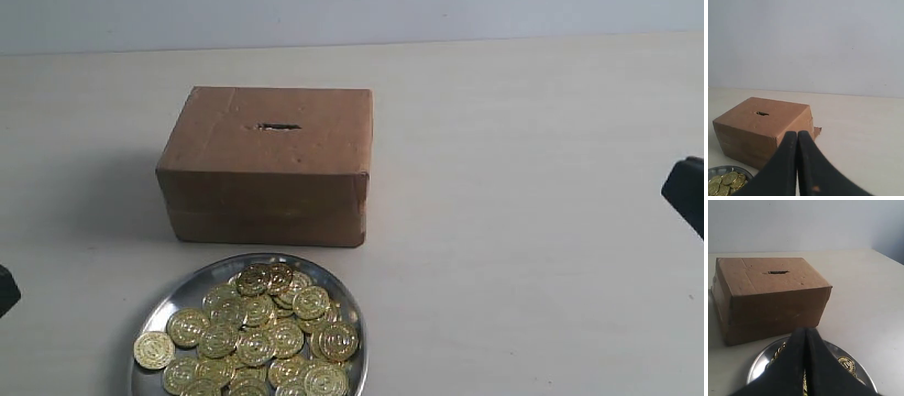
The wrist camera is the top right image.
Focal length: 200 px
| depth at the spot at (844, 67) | 70.0 centimeters |
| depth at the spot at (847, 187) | 6.6 centimeters |
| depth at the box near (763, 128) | 40.8 centimeters |
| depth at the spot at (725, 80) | 99.1 centimeters |
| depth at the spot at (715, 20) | 83.5 centimeters |
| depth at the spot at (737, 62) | 89.9 centimeters |
